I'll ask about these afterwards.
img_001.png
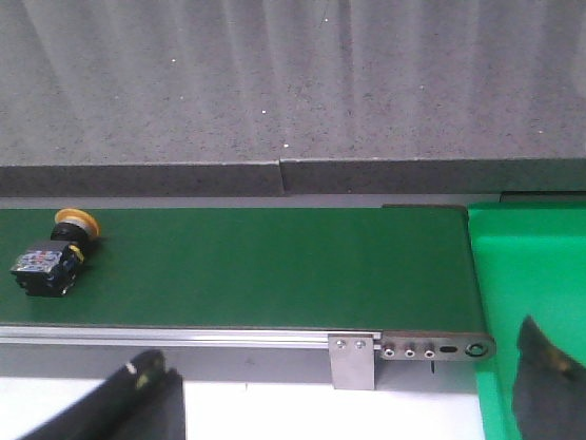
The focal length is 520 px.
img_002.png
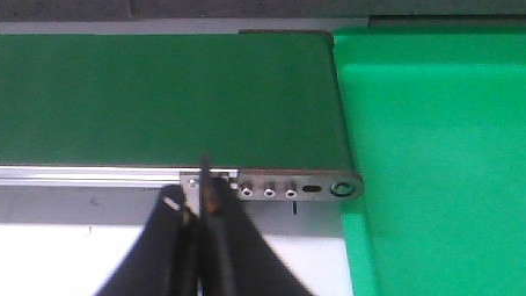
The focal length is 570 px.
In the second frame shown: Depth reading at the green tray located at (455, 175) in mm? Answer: 446
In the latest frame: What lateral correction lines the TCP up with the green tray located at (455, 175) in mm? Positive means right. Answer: 204
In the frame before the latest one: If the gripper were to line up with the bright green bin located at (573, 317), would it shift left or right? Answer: right
